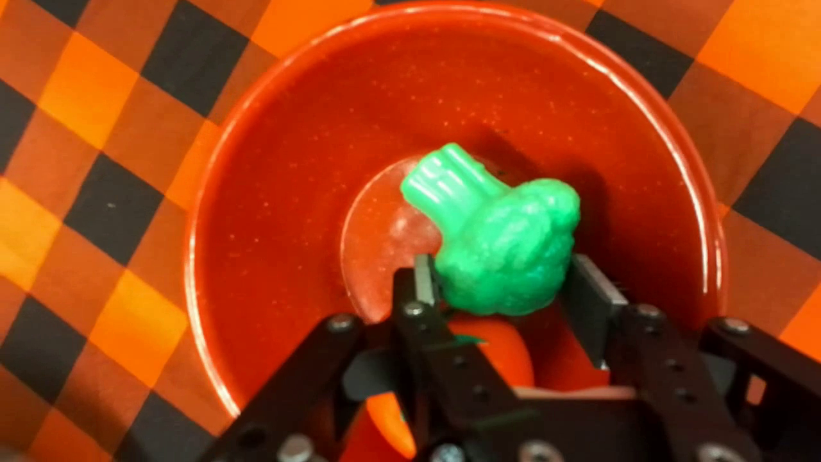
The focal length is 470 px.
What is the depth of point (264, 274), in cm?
18.2
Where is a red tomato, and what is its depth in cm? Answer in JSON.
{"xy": [474, 328], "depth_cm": 15.7}
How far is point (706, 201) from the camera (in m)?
0.133
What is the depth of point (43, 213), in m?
0.228
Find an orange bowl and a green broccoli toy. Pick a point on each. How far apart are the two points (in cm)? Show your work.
Orange bowl: pixel (431, 74), depth ≈ 14.8 cm
Green broccoli toy: pixel (505, 225), depth ≈ 14.5 cm
Offset across the image ≈ 5.3 cm
Depth offset = 14.8 − 14.5 = 0.3 cm
Distance = √(offset across the image² + depth offset²) = √(5.3² + 0.3²) = 5.3 cm
